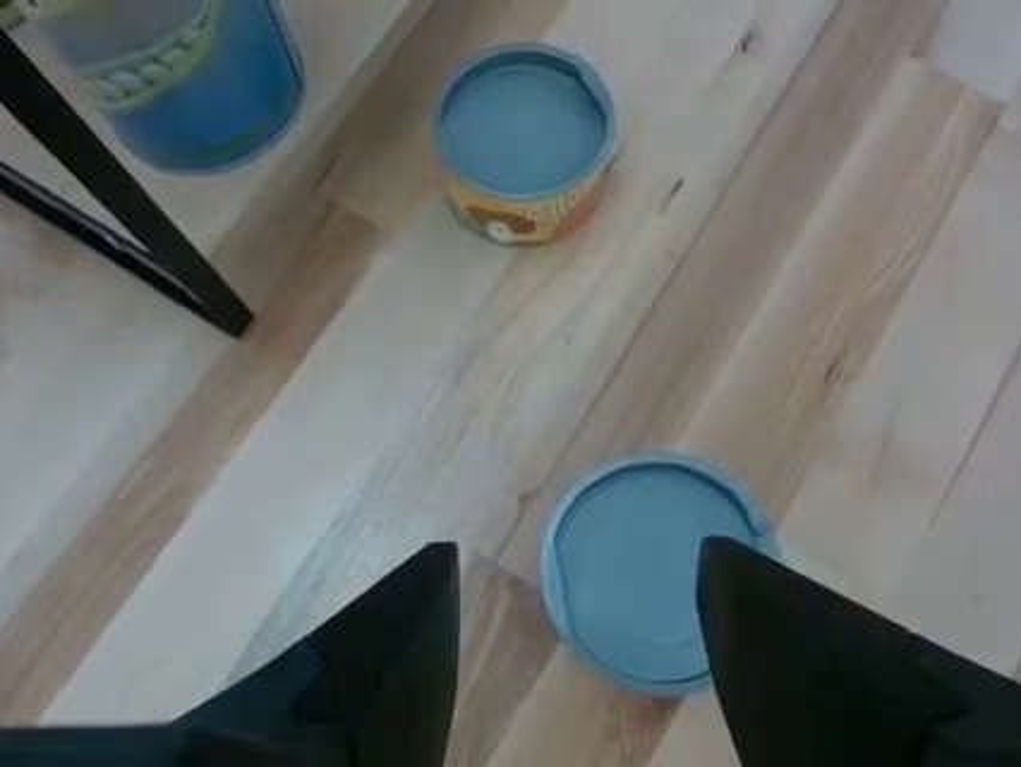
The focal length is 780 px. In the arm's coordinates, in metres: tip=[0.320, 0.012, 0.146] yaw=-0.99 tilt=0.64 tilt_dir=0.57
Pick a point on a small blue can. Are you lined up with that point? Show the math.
Small blue can: at (188, 68)
Going straight down, the gripper lands at: (534, 633)
Offset right in the image: about -0.097 m
Offset up in the image: about 0.146 m
Image right, in the arm's axes = (cos(yaw), sin(yaw)) = (cos(-0.99), sin(-0.99)) = (0.549, -0.836)
Image up, in the arm's axes = (-sin(yaw), cos(yaw)) = (0.836, 0.549)
Move = offset right * image right + offset up * image up = -0.097 * (0.549, -0.836) + 0.146 * (0.836, 0.549) = (0.069, 0.161) m
New position = tip + move = (0.320, 0.012) + (0.069, 0.161) = (0.389, 0.173) m
Length of the move = sqrt(0.069^2 + 0.161^2) = 0.175 m
Lined up (within 0.02 m)? 0.175 >= 0.02, so no
